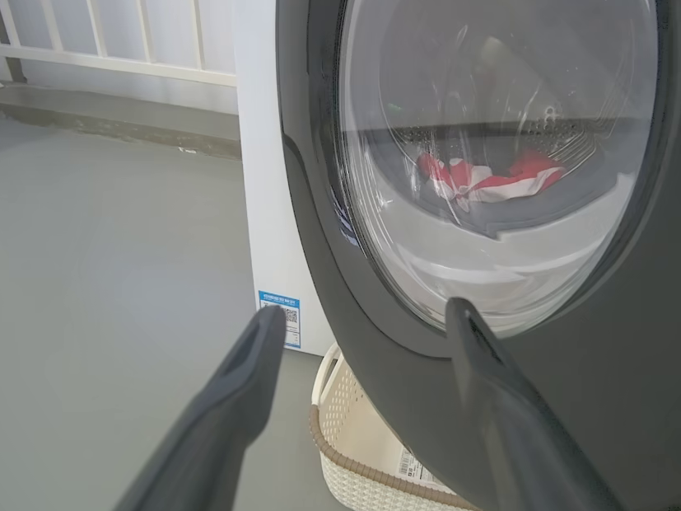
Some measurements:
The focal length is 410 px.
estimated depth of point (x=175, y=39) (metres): 1.113
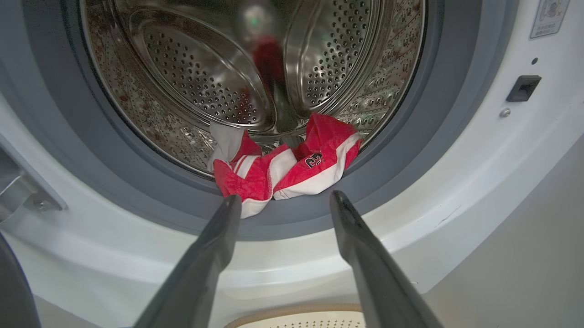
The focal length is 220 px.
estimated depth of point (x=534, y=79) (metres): 0.143
